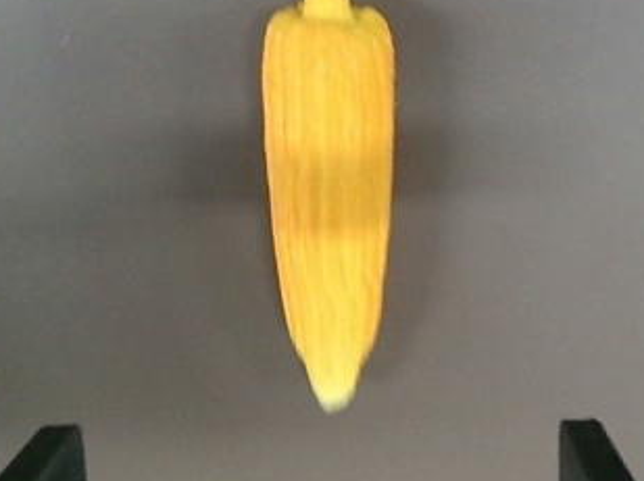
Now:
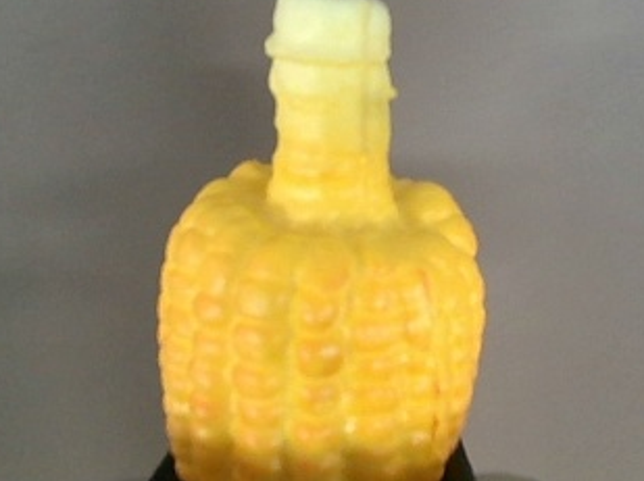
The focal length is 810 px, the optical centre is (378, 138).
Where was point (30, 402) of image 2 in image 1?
out of view
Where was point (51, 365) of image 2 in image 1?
out of view
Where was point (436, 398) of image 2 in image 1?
moved
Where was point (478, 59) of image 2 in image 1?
[177, 69]
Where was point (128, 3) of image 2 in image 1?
out of view
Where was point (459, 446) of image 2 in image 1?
on the gripper
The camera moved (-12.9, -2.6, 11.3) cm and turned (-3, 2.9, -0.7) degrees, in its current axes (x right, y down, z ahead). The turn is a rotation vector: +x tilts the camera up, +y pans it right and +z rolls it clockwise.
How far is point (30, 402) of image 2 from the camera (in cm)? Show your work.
In image 1: out of view, so can't triangulate
Depth by eye ≈ 27.6 cm
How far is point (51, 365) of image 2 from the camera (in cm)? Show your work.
In image 1: out of view, so can't triangulate
Depth by eye ≈ 26.9 cm
